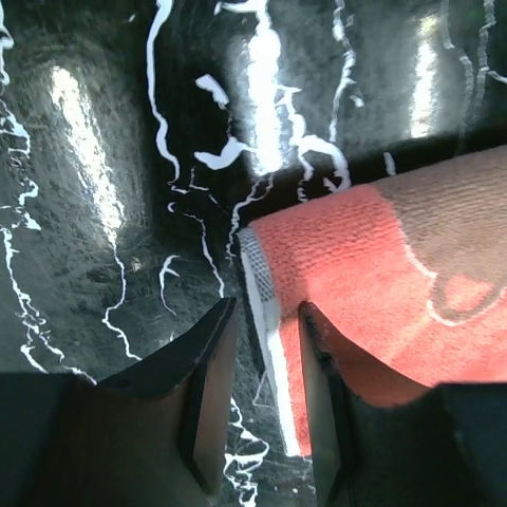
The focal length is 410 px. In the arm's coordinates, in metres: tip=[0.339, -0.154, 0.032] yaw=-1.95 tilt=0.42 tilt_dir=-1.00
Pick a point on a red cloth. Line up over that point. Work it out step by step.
Red cloth: pixel (440, 254)
Going straight down, the gripper lands at: (267, 310)
Gap right in the image ≈ 0.064 m
Gap up in the image ≈ 0.019 m
Image right, in the arm's axes = (cos(yaw), sin(yaw)) = (cos(-1.95), sin(-1.95)) = (-0.370, -0.929)
Image up, in the arm's axes = (-sin(yaw), cos(yaw)) = (0.929, -0.370)
Move = gap right * image right + gap up * image up = 0.064 * (-0.370, -0.929) + 0.019 * (0.929, -0.370) = (-0.006, -0.066) m
Goal = tip + move = (0.339, -0.154) + (-0.006, -0.066) = (0.333, -0.220) m
Length of the move = sqrt((-0.006)^2 + (-0.066)^2) = 0.066 m
Lined up to begin with (within 0.02 m)? 0.066 >= 0.02, so no
